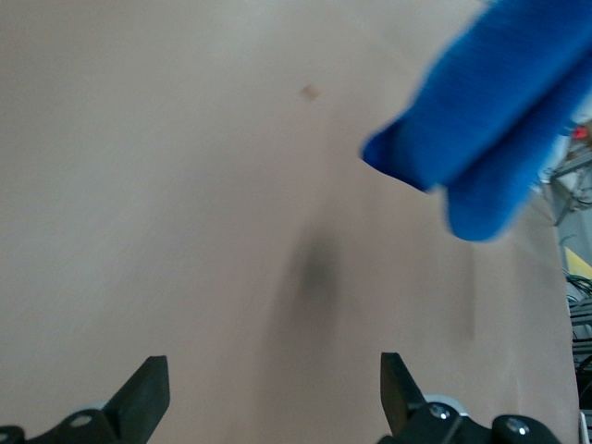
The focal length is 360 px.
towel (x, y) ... (490,148)
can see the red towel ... no
